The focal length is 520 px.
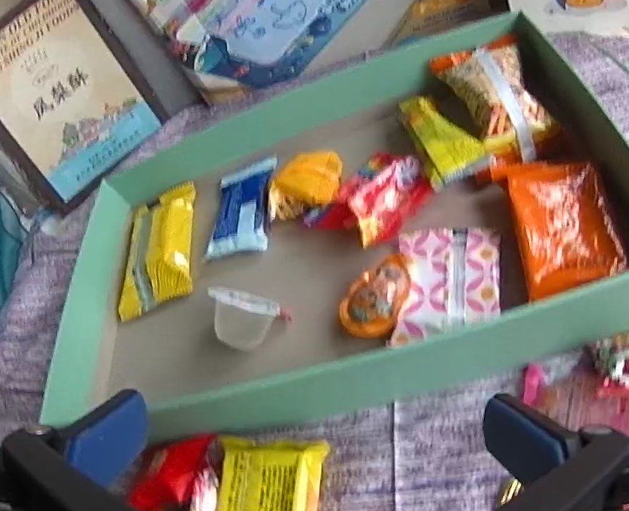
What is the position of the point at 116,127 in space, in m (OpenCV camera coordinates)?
(-0.220, -0.143, 0.540)

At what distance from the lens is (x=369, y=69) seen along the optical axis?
1.236 ft

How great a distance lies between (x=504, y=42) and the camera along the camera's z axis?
35.0 centimetres

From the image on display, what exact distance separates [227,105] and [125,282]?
0.767 feet

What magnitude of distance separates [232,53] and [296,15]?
0.077 m

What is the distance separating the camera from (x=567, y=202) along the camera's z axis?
26.7cm

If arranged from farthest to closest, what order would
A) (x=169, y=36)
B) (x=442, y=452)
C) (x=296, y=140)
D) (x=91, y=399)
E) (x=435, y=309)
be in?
(x=169, y=36) > (x=296, y=140) > (x=91, y=399) > (x=435, y=309) > (x=442, y=452)

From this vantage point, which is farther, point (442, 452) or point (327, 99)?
point (327, 99)

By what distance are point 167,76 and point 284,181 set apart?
26.7 centimetres

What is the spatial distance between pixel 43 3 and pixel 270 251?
37.4 cm

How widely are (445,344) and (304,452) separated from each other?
9.3cm

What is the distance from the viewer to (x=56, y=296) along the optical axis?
472mm

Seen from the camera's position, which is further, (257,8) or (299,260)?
(257,8)

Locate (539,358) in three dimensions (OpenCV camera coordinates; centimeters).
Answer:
(11.4, 5.2, 24.4)

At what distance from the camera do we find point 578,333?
0.744 feet

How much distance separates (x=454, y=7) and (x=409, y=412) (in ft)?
1.259

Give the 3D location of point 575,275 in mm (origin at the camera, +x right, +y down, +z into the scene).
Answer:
(131, 10, 239)

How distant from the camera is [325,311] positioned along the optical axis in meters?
0.321

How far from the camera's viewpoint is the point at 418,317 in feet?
0.906

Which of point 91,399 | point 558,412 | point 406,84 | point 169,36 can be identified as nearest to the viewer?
point 558,412

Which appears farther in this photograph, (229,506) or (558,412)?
(229,506)

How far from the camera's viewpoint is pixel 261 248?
1.205ft

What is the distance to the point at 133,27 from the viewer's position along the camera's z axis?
1.594 ft
